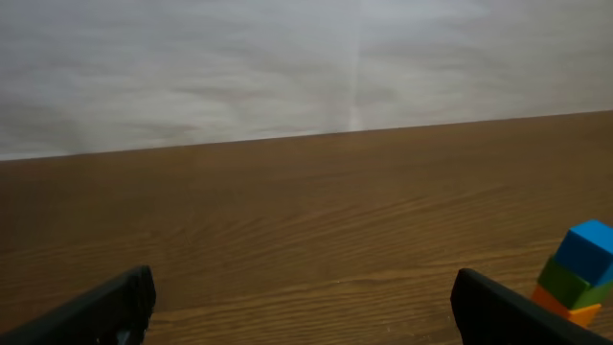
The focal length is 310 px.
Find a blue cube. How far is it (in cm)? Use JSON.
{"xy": [584, 255], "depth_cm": 20.8}
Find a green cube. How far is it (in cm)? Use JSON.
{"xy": [573, 291], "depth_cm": 21.6}
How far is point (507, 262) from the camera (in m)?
0.346
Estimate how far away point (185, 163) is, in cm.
55.3
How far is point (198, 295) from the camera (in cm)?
30.6
